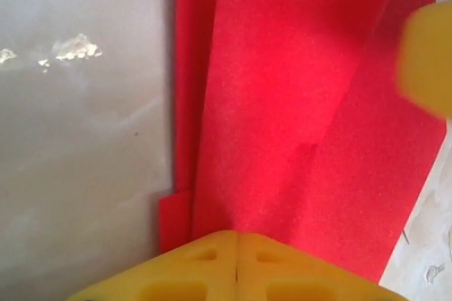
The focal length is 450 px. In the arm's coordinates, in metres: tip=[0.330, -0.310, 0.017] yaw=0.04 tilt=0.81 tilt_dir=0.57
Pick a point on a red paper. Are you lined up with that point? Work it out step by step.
Red paper: at (303, 151)
Spot straight below the gripper: (226, 250)
Offset right in the image ≈ 0.019 m
Offset up in the image ≈ 0.020 m
Image right, in the arm's axes = (cos(yaw), sin(yaw)) = (cos(0.04), sin(0.04)) = (0.999, 0.040)
Image up, in the arm's axes = (-sin(yaw), cos(yaw)) = (-0.040, 0.999)
Move = offset right × image right + offset up × image up = 0.019 × (0.999, 0.040) + 0.020 × (-0.040, 0.999) = (0.018, 0.021) m
Target = tip + move = (0.330, -0.310) + (0.018, 0.021) = (0.348, -0.289) m
Length of the move = √(0.018² + 0.021²) = 0.028 m
Lined up (within 0.02 m)? 0.028 ≥ 0.02, so no
